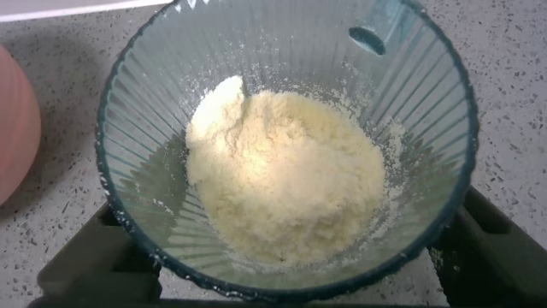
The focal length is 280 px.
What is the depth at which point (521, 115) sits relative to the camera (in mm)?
171

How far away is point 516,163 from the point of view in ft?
0.525

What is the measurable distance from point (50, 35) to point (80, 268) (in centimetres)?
24.5

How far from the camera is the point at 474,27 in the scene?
199 millimetres

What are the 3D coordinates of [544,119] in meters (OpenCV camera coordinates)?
(0.168, -0.023, 0.169)

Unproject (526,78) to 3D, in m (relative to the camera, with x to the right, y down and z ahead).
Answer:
(0.168, -0.052, 0.181)

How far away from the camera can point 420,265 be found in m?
0.144

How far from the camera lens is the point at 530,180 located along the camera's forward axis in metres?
0.156

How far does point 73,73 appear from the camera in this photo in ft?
0.685

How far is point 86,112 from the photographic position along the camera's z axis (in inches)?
7.66

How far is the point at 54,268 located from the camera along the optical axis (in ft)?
0.213

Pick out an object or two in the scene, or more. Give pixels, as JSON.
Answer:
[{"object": "cup", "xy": [282, 51]}]

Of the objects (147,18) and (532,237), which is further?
(147,18)

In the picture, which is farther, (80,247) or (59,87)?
(59,87)

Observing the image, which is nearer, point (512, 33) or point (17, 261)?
point (17, 261)

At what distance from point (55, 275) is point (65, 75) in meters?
0.201

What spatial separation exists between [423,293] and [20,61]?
0.322 meters
